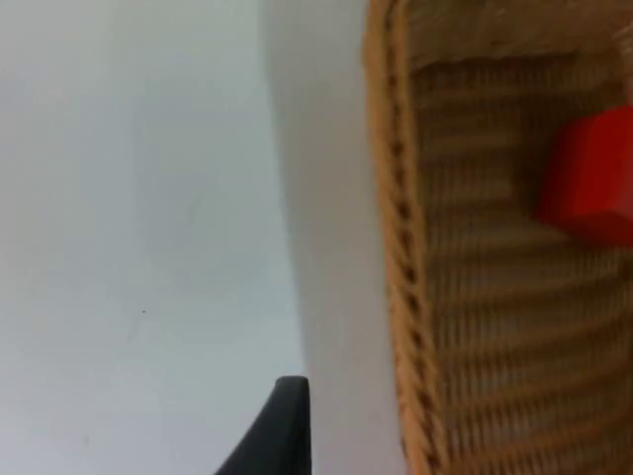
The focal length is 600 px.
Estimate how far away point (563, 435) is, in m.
0.31
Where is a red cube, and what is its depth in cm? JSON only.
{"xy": [587, 188], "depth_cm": 28.2}
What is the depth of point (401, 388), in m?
0.27
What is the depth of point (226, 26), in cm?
27.5
